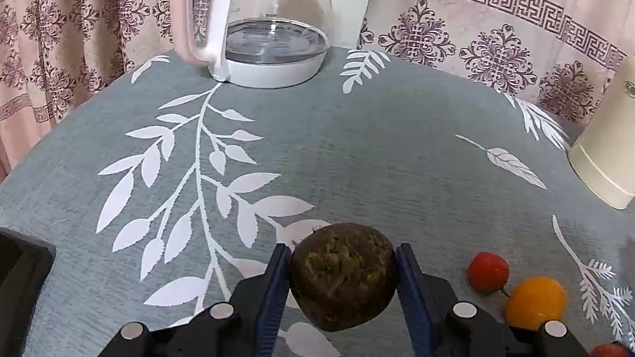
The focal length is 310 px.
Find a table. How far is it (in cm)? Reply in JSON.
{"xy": [395, 147], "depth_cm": 27.6}
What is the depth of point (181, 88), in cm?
29.1
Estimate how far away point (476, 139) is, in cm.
31.5
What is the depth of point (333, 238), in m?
0.113
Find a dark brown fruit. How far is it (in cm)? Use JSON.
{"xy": [344, 282], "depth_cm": 10.2}
